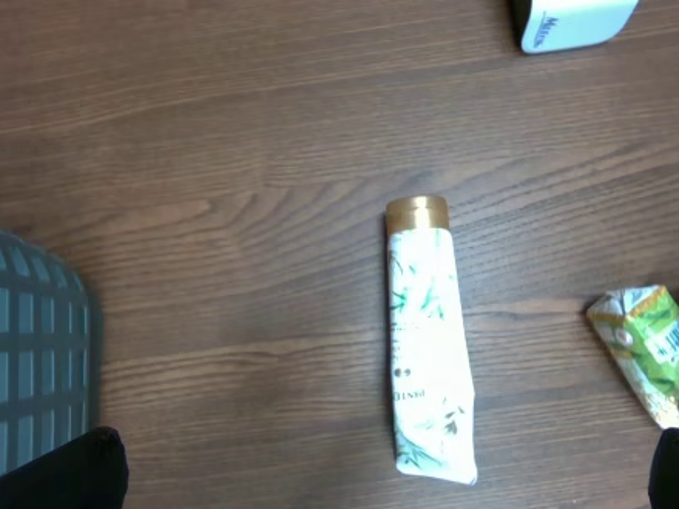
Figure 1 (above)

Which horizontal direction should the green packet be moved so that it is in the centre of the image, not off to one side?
left
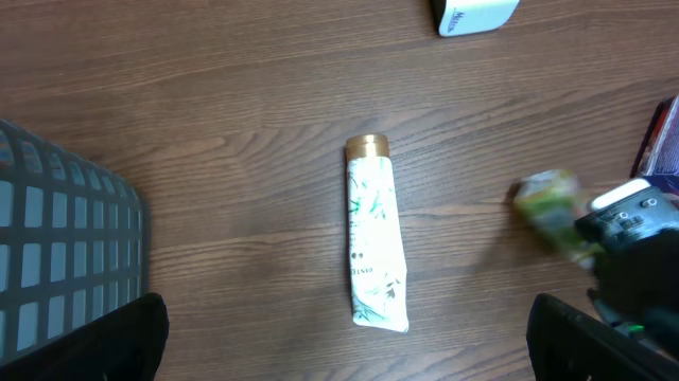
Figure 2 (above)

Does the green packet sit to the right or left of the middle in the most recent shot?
right
